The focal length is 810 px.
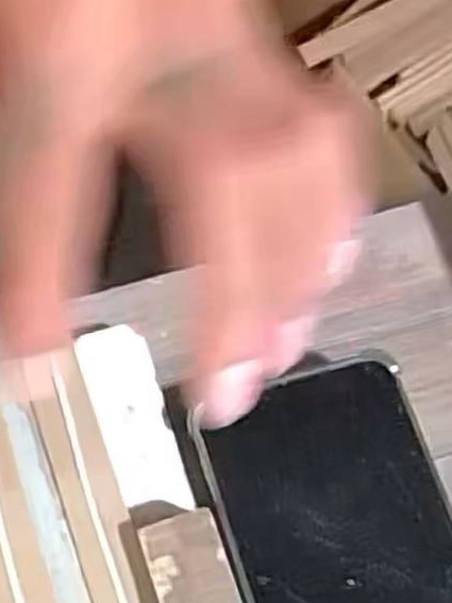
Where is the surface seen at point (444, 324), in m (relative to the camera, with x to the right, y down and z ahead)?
(0.087, 0.011, 0.337)

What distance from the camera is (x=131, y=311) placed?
0.638 feet

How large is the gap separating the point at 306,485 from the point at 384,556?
3.5cm

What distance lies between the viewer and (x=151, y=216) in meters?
0.193

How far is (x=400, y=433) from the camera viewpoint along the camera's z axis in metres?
0.287

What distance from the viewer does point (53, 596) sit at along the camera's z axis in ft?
0.829

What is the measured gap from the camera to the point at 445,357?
333 millimetres

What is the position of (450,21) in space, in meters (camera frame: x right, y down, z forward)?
(0.223, -0.274, 0.905)

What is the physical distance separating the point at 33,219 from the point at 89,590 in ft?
0.416

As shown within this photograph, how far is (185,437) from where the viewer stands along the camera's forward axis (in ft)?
0.931

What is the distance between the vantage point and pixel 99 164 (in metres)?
0.198

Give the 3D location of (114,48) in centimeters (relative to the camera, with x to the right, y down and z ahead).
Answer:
(-2.6, -5.7, 19.9)

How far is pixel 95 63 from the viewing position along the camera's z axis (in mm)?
198

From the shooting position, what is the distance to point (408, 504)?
0.905 feet

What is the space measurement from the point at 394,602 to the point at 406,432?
6.0 cm

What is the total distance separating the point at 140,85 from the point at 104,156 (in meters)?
0.018
